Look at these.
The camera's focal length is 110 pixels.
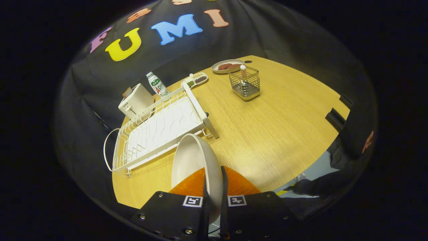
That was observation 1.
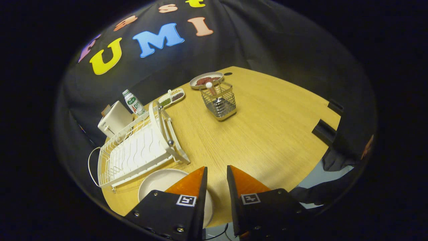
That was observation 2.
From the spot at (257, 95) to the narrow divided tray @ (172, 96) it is 418 millimeters.
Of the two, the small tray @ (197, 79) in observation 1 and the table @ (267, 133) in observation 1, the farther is the small tray.
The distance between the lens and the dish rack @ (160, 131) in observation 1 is 362 millimeters.
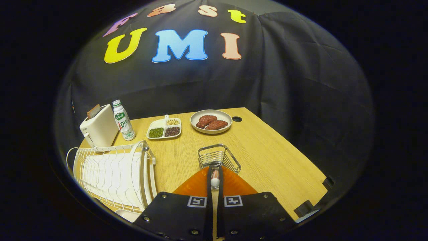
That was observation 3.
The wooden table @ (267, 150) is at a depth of 349 millimeters.
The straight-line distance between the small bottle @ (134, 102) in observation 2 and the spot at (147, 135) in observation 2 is 206 millimeters.
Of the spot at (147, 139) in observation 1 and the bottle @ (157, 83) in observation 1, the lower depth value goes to the spot at (147, 139) in observation 1.
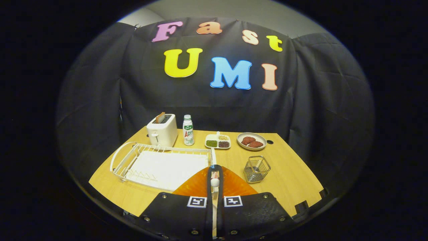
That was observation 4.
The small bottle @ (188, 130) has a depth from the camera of 559 millimeters.
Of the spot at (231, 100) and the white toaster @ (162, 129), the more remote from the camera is the spot at (231, 100).
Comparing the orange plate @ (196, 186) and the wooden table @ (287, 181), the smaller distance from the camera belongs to the orange plate.
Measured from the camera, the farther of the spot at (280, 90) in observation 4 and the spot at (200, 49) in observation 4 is the spot at (280, 90) in observation 4.
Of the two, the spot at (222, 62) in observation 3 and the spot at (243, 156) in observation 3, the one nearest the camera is the spot at (243, 156) in observation 3.
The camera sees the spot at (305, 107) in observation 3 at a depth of 546 millimeters.
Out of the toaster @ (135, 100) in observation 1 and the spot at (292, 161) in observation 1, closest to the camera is the spot at (292, 161) in observation 1.
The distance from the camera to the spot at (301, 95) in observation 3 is 550 millimeters.
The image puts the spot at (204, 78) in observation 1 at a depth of 533 millimeters.
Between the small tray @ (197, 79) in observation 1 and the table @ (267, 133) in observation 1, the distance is 497 millimeters.
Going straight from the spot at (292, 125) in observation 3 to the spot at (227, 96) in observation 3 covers 545 millimeters.
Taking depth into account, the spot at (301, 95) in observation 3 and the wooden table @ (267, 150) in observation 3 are 554 millimeters apart.
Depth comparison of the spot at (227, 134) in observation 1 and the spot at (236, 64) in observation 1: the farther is the spot at (236, 64) in observation 1.
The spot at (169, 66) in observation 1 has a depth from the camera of 614 millimeters.
